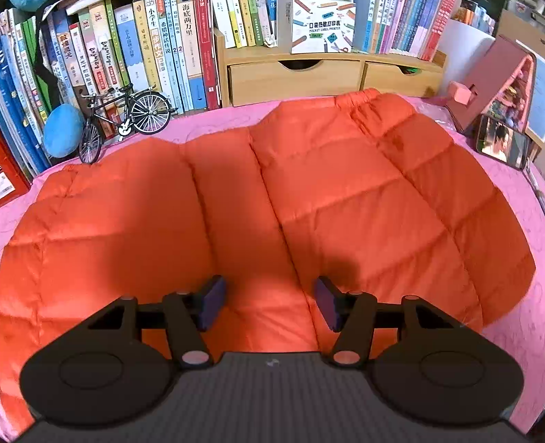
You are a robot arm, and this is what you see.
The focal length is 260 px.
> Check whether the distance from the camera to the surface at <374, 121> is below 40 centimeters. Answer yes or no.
Yes
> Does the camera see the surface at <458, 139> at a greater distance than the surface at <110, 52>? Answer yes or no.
Yes
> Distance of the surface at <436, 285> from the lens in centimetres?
13.4
